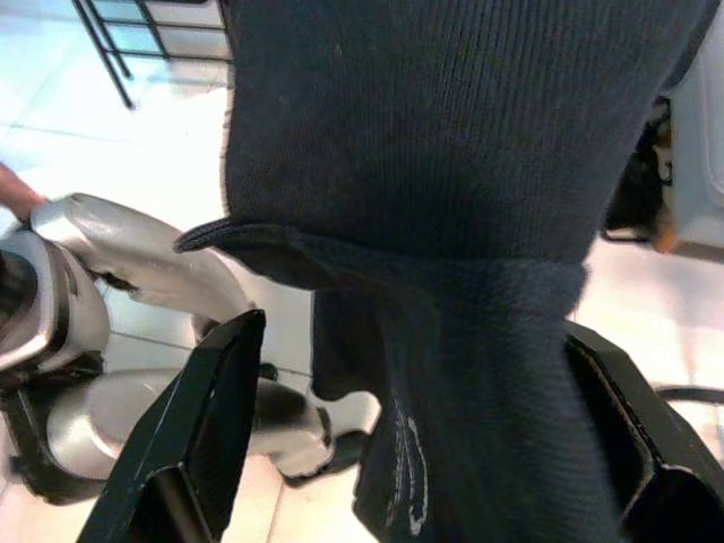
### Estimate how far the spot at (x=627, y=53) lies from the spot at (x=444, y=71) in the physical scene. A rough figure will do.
That's roughly 0.03 m.

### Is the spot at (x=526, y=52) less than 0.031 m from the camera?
No

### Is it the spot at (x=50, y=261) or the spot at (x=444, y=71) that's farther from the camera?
The spot at (x=50, y=261), by depth.

